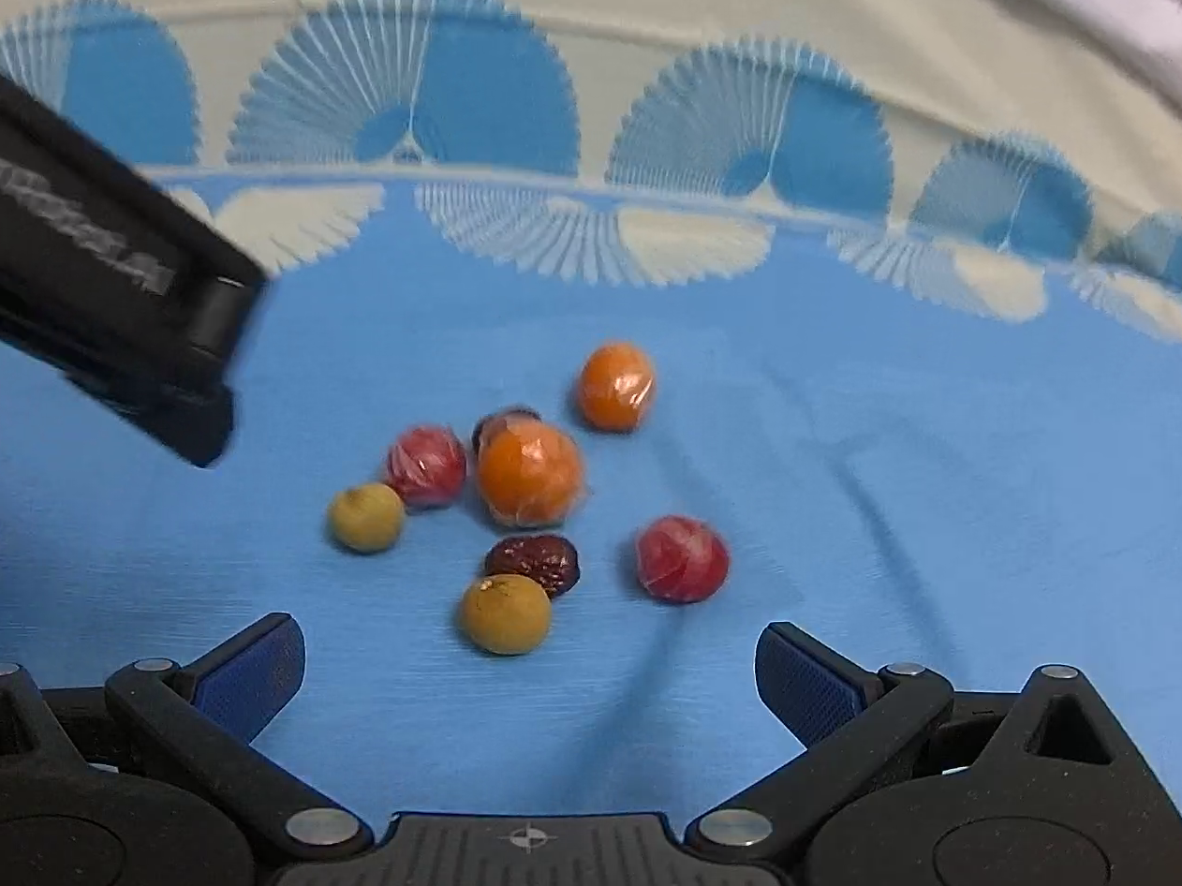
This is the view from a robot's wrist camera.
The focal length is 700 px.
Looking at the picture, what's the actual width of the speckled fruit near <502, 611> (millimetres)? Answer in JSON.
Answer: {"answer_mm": 29}
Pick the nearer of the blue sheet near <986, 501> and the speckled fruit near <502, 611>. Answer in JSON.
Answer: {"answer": "speckled fruit"}
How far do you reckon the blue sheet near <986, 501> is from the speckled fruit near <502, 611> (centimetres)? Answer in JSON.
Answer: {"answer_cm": 23.9}
